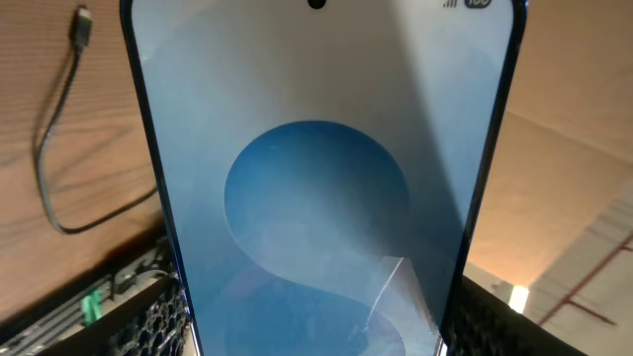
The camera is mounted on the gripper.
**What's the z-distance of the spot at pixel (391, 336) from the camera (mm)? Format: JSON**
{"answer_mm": 91}

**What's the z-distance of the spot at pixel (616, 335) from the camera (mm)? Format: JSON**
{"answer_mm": 2154}

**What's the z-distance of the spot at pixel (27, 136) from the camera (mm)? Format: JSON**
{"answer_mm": 276}

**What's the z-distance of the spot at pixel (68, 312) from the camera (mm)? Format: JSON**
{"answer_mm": 407}

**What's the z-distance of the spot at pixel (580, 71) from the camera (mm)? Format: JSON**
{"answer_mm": 681}

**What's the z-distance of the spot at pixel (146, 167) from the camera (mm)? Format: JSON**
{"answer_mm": 437}

